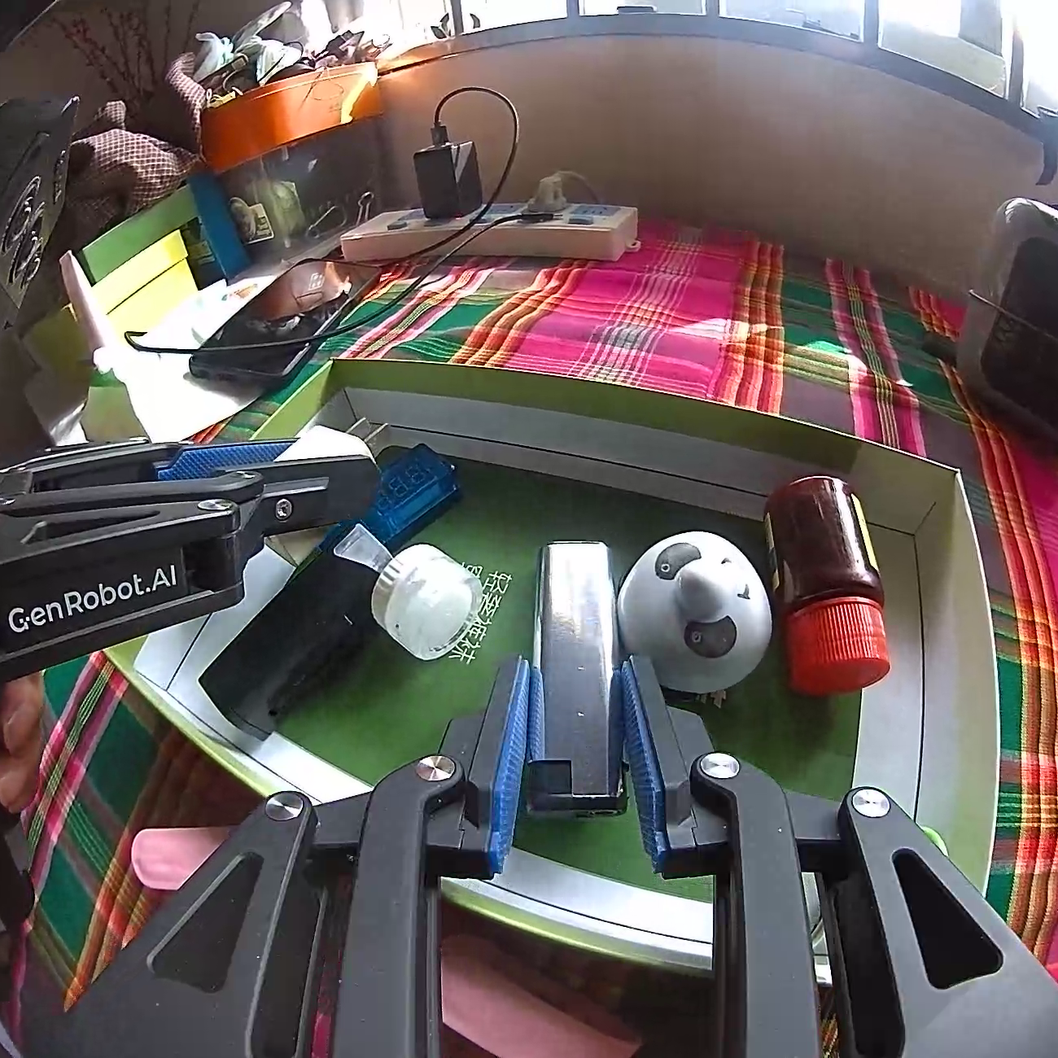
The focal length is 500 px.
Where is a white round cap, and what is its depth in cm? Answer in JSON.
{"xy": [422, 602], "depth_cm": 12.0}
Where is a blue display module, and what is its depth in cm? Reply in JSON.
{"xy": [414, 487], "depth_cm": 15.9}
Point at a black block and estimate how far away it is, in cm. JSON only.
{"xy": [288, 651], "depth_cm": 11.2}
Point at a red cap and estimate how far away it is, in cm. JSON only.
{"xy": [839, 647], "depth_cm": 10.3}
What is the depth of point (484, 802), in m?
0.070
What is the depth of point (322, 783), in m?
0.114
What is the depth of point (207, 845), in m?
0.084
